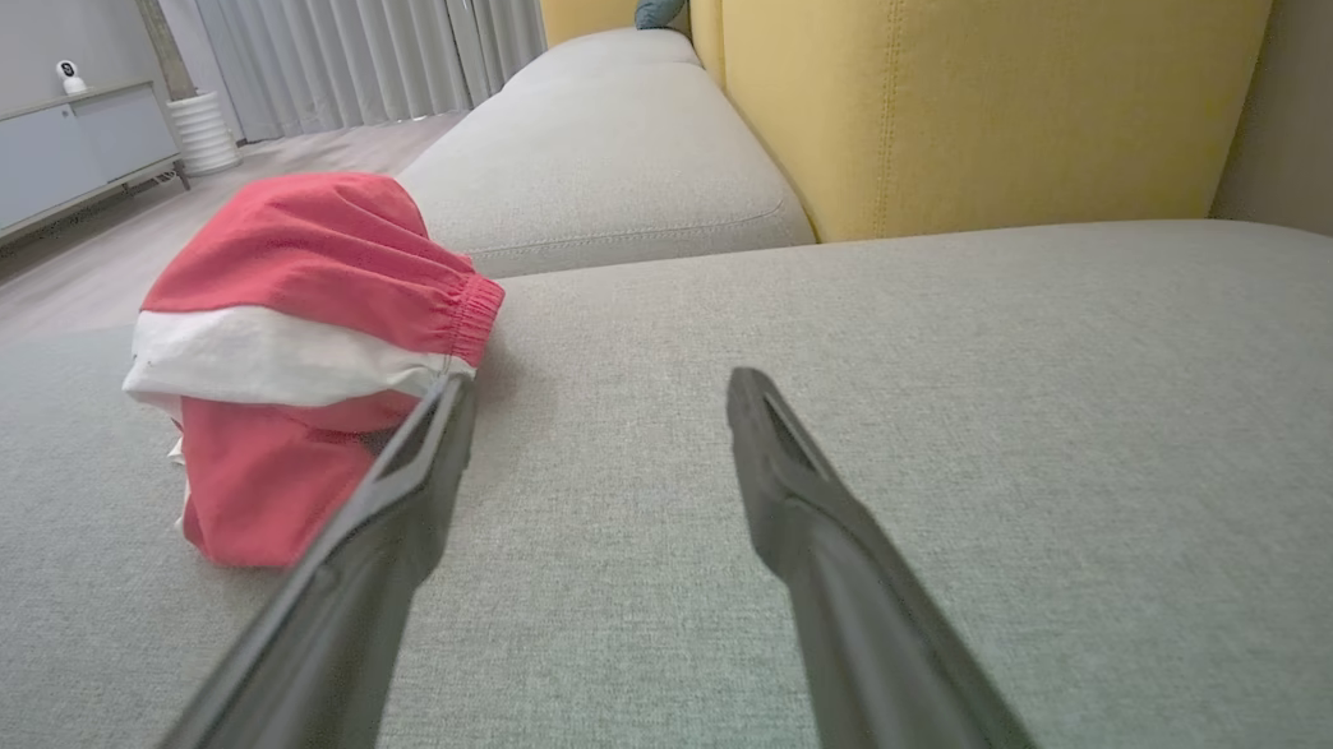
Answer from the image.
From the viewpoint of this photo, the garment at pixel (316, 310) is 24cm away.
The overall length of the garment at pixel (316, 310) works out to 14cm.
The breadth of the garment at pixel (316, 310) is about 10cm.
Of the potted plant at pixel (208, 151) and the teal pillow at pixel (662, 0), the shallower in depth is the teal pillow.
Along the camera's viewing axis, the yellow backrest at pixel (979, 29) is 46cm out.
